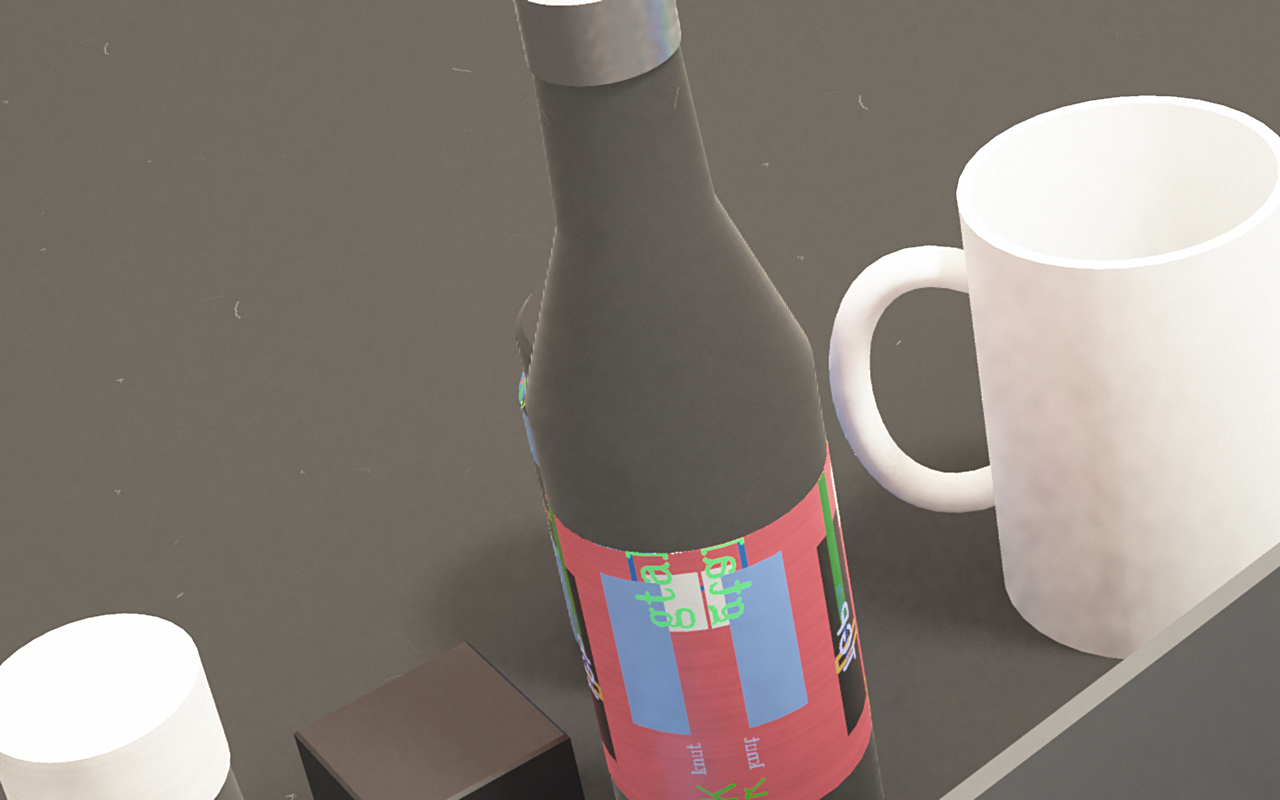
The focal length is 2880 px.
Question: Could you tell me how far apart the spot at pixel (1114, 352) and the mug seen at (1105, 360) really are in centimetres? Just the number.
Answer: 0.3

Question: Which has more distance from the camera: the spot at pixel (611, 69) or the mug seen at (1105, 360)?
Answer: mug seen at (1105, 360)

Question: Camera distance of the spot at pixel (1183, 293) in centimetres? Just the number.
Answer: 64.4

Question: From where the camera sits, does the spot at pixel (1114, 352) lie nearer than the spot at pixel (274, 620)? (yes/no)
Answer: yes

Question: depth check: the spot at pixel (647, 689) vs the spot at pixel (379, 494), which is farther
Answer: spot at pixel (379, 494)

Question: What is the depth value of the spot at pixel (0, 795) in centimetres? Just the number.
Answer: 73.4

